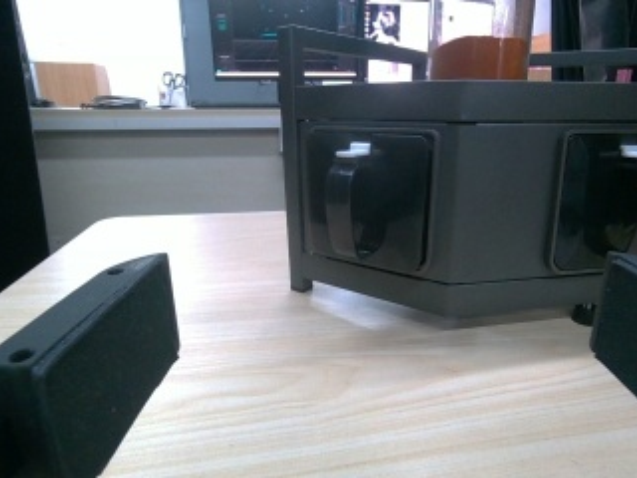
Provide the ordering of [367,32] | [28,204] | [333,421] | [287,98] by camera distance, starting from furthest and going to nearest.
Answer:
1. [367,32]
2. [28,204]
3. [287,98]
4. [333,421]

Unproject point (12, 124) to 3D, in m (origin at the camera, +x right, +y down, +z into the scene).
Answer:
(-0.813, -0.305, 1.181)

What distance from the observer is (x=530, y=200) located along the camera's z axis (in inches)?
7.79

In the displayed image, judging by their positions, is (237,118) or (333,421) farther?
(237,118)

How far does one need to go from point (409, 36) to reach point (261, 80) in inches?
25.77

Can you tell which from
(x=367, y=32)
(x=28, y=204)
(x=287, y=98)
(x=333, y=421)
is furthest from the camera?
(x=367, y=32)

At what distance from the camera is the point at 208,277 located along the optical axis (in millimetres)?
292

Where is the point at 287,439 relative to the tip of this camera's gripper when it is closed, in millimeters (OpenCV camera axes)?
(-26, 61, 33)

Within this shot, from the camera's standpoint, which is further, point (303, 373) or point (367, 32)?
point (367, 32)

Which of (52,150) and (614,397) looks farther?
(52,150)

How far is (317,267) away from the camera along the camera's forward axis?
251 millimetres

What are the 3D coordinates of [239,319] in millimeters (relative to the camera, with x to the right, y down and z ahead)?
(-41, 43, 230)

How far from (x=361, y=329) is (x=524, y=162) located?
0.367 ft

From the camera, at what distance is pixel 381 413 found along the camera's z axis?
0.516 ft

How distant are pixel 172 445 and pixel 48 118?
1645 mm

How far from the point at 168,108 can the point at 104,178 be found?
0.338m

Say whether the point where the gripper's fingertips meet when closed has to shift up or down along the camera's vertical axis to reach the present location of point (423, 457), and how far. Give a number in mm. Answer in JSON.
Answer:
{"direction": "down", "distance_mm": 63}

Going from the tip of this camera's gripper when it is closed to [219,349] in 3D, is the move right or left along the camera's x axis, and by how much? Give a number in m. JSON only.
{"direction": "left", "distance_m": 0.061}

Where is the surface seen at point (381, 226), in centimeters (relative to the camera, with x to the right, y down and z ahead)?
(3.1, -0.6, 20.8)

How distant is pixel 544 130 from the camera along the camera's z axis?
0.620 ft

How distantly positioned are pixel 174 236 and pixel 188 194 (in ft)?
4.189

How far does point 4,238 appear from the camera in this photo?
1221 mm

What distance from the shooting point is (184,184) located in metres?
1.603

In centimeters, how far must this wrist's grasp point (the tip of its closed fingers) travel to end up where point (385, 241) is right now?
10.2

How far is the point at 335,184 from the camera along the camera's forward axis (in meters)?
0.191

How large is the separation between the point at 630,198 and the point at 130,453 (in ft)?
0.746

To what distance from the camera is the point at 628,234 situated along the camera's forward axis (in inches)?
7.67
